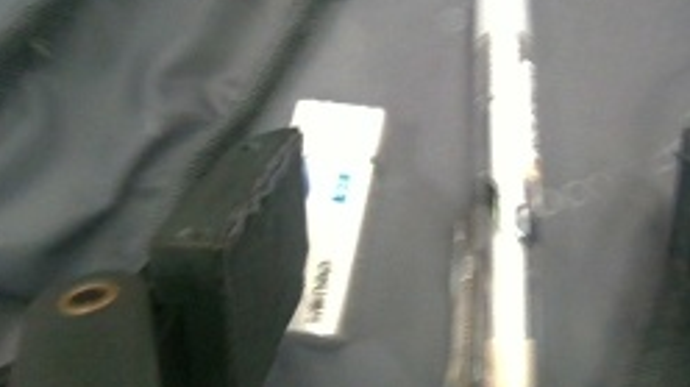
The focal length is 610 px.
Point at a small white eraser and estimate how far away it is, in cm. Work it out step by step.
Pixel: (338, 212)
Opposite edges: (302, 336), (341, 103)
Size in pixels = √((341 − 302)² + (336 − 103)²) = 236 px
Real size ≈ 4.4 cm
Depth = focal length × real size ÷ size in pixels = 610 × 4.4 ÷ 236 = 11.4 cm
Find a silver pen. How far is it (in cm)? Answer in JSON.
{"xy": [504, 96], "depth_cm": 11.9}
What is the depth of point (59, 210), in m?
0.113
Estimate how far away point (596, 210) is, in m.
0.110
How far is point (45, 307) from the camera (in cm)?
6.3
